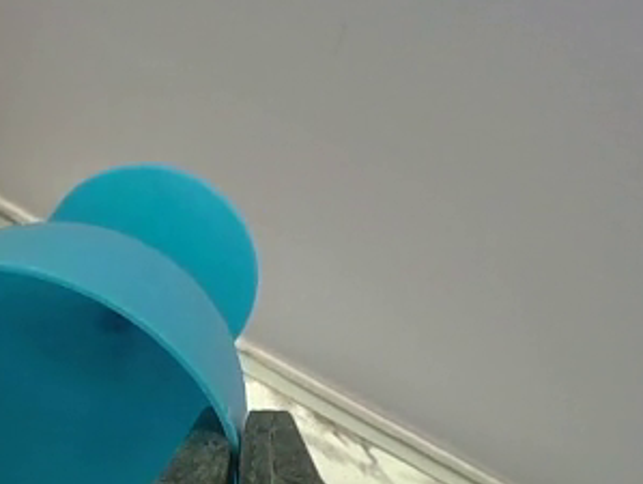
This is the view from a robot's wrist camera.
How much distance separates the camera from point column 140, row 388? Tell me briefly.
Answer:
Seen from the camera, point column 140, row 388 lies at a depth of 19.1 cm.
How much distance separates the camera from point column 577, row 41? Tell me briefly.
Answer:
Seen from the camera, point column 577, row 41 lies at a depth of 52.7 cm.
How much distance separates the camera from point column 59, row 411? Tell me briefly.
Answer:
Seen from the camera, point column 59, row 411 lies at a depth of 18.6 cm.
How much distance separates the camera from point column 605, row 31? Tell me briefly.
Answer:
Seen from the camera, point column 605, row 31 lies at a depth of 51.6 cm.
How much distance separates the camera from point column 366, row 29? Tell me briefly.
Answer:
Seen from the camera, point column 366, row 29 lies at a depth of 58.6 cm.
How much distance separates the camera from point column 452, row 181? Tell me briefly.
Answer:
Seen from the camera, point column 452, row 181 lies at a depth of 62.2 cm.
